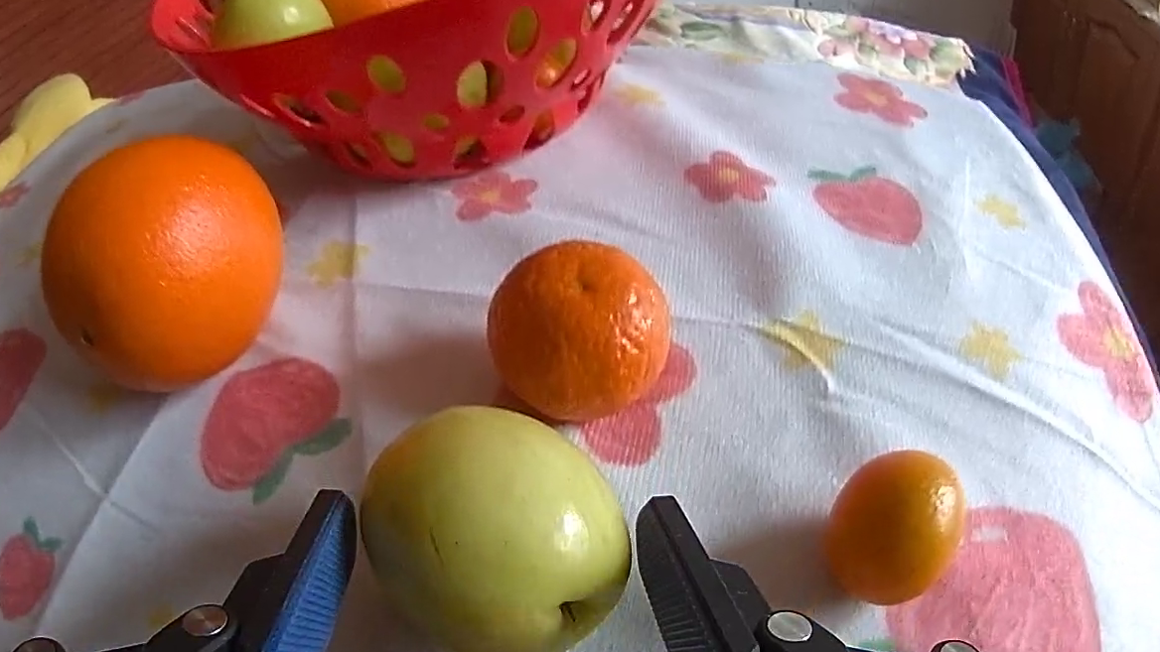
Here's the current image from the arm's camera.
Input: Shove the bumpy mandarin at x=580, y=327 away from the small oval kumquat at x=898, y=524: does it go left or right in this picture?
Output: left
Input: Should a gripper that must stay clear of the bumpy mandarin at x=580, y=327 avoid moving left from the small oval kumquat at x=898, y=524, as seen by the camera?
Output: yes
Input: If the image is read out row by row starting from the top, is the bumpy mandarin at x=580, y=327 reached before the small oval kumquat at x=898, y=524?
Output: yes
